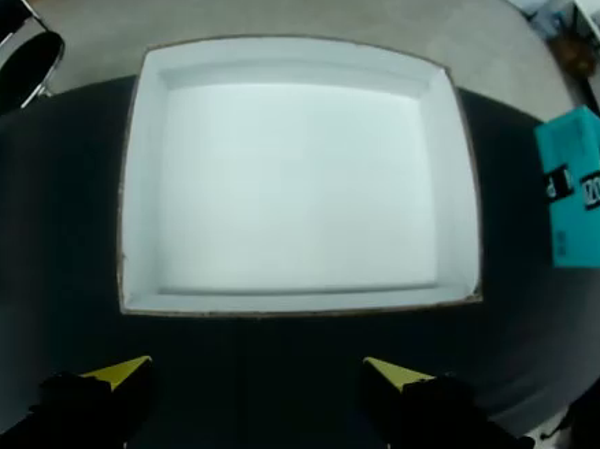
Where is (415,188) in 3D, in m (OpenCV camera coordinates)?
(0.162, -0.053, 0.381)

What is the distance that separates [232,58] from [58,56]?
763 millimetres

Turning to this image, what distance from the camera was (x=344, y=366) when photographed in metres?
0.341

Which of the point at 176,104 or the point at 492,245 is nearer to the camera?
the point at 176,104

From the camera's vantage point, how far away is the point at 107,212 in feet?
1.057

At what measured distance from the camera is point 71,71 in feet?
1.865

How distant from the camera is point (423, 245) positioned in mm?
372

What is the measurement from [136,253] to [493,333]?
52.6cm

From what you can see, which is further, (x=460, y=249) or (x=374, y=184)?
(x=374, y=184)

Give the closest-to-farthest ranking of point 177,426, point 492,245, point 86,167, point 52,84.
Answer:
point 177,426 → point 86,167 → point 492,245 → point 52,84

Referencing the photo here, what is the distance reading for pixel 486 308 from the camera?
0.379m

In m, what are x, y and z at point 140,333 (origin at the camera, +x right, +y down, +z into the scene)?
(-0.203, 0.138, 0.311)

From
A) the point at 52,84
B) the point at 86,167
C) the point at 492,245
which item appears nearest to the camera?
the point at 86,167

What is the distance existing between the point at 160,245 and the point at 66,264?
0.516ft

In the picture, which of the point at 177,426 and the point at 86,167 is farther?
the point at 86,167

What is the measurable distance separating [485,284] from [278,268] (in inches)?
12.82

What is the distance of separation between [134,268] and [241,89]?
0.891ft

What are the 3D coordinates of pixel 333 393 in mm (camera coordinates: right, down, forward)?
(51, 221, 335)

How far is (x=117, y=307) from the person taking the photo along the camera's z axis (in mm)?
310

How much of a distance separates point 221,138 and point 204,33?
511 mm

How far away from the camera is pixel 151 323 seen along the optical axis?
31.5cm

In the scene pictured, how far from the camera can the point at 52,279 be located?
0.979ft

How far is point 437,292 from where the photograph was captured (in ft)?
1.019
